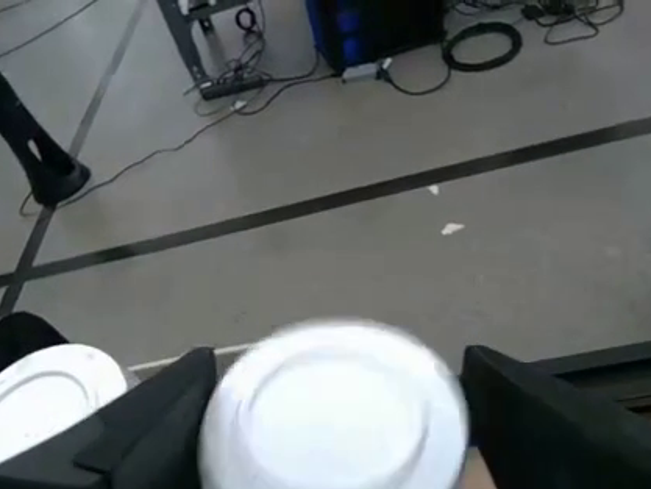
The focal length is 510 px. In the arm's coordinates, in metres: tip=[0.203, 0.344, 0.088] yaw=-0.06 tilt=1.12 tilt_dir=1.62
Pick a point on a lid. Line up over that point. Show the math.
Lid: at (238, 469)
Going straight down, the gripper lands at: (335, 374)
Error right in the image: about -0.017 m
Error up in the image: about -0.025 m
Image right, in the arm's axes = (cos(yaw), sin(yaw)) = (cos(-0.06), sin(-0.06)) = (0.998, -0.060)
Image up, in the arm's axes = (-sin(yaw), cos(yaw)) = (0.060, 0.998)
Move = error right * image right + error up * image up = -0.017 * (0.998, -0.060) + (-0.025) * (0.060, 0.998) = (-0.018, -0.024) m
Goal = tip + move = (0.203, 0.344) + (-0.018, -0.024) = (0.185, 0.320) m
Distance to move = sqrt((-0.018)^2 + (-0.024)^2) = 0.030 m
Already lined up (within 0.02 m)? 0.030 >= 0.02, so no
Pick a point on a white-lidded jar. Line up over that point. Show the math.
White-lidded jar: at (331, 422)
Going straight down, the gripper lands at: (335, 374)
Error right in the image: about 0.001 m
Error up in the image: about -0.018 m
Image right, in the arm's axes = (cos(yaw), sin(yaw)) = (cos(-0.06), sin(-0.06)) = (0.998, -0.060)
Image up, in the arm's axes = (-sin(yaw), cos(yaw)) = (0.060, 0.998)
Move = error right * image right + error up * image up = 0.001 * (0.998, -0.060) + (-0.018) * (0.060, 0.998) = (0.000, -0.018) m
Goal = tip + move = (0.203, 0.344) + (0.000, -0.018) = (0.203, 0.326) m
Distance to move = sqrt(0.000^2 + (-0.018)^2) = 0.018 m
Already lined up (within 0.02 m)? 0.018 < 0.02, so yes
